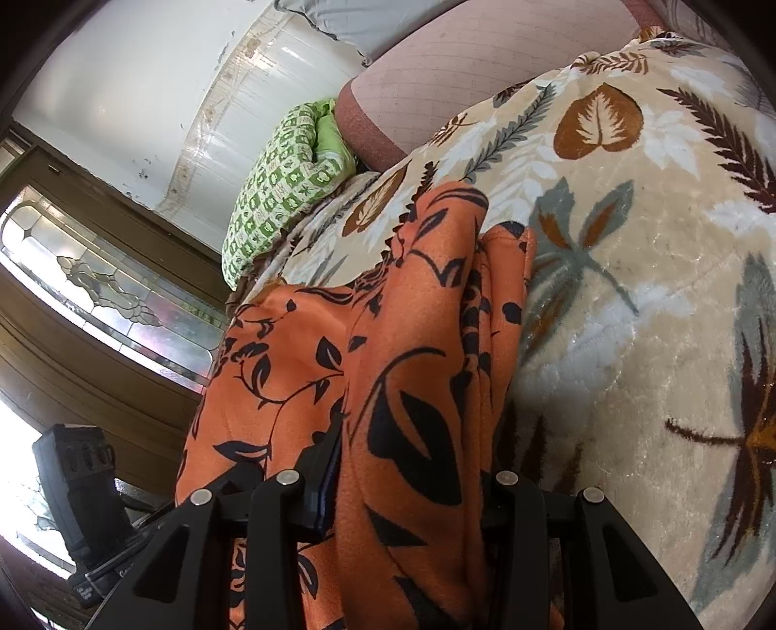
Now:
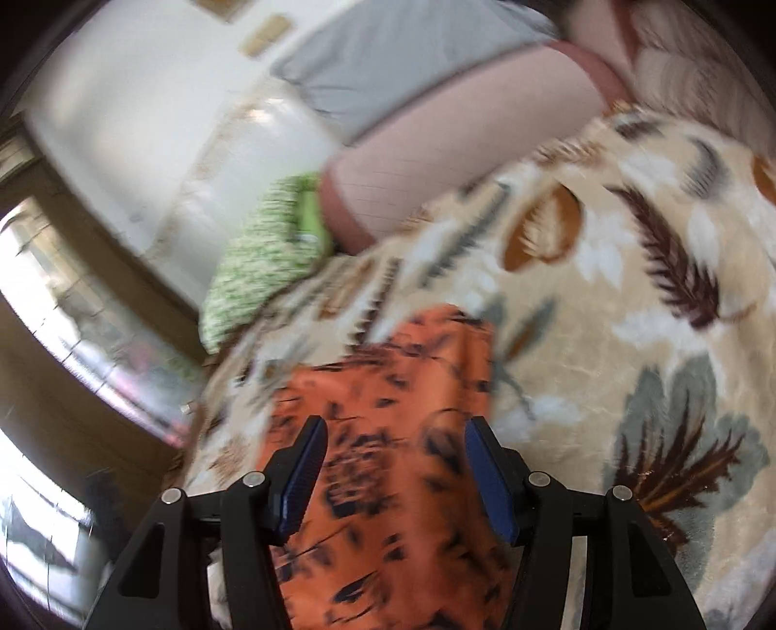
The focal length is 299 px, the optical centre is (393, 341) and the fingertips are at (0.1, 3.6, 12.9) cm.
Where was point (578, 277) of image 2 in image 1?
[650, 163]
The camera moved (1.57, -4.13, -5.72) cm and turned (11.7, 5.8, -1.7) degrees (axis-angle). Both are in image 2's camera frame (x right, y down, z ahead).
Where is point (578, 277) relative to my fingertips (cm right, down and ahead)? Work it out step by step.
Same point in image 1: (650, 163)
Lens distortion: too large to triangulate
Depth by eye ~ 23.3 cm
Right of the camera ~ 17.2 cm
Down from the camera ~ -5.9 cm
Offset = (right, down, depth) - fingertips = (17.2, -5.9, 23.3) - (0.1, 3.6, 12.9) = (17.1, -9.5, 10.4) cm
Between the fingers? no
